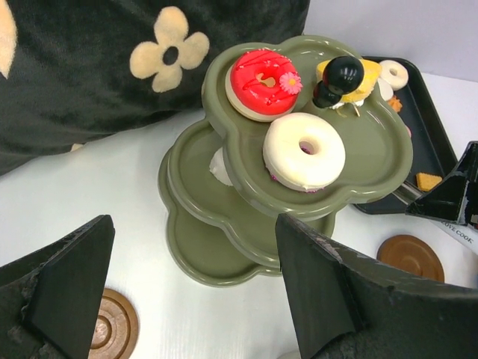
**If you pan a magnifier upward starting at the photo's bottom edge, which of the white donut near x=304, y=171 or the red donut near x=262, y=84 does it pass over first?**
the white donut

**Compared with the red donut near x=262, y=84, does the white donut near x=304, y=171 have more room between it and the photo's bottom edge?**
no

